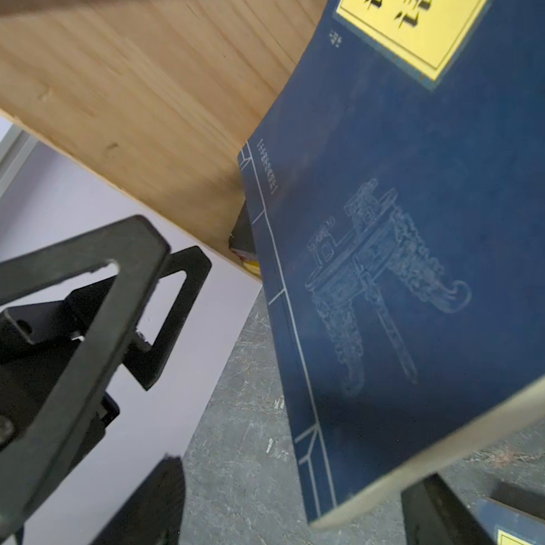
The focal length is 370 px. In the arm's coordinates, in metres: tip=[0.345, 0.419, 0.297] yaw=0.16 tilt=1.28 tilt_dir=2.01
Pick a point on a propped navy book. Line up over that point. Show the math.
Propped navy book: pixel (528, 161)
Going straight down, the gripper lands at: (313, 484)
Gap right in the picture ~ 0.076 m
Gap up in the picture ~ 0.040 m
Picture right, in the arm's axes = (cos(yaw), sin(yaw)) = (cos(0.16), sin(0.16)) = (0.987, 0.159)
Picture up, in the arm's axes = (-sin(yaw), cos(yaw)) = (-0.159, 0.987)
Move = gap right * picture right + gap up * picture up = 0.076 * (0.987, 0.159) + 0.040 * (-0.159, 0.987) = (0.069, 0.052) m
Goal = tip + move = (0.345, 0.419) + (0.069, 0.052) = (0.414, 0.471) m
Distance to move = sqrt(0.069**2 + 0.052**2) = 0.086 m
Already lined up (within 0.02 m)? 0.086 >= 0.02, so no
